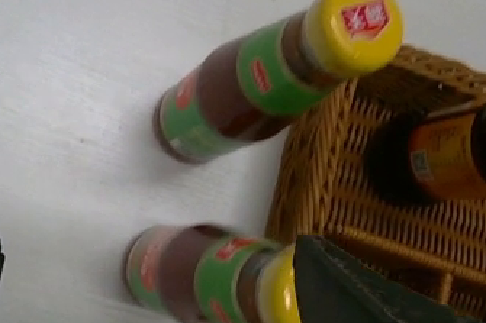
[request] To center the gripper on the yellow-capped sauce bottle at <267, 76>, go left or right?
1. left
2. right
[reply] 2.
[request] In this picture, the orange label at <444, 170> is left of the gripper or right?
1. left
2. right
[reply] 2.
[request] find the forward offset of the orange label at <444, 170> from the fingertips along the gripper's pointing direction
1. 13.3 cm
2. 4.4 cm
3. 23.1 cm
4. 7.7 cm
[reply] 1.
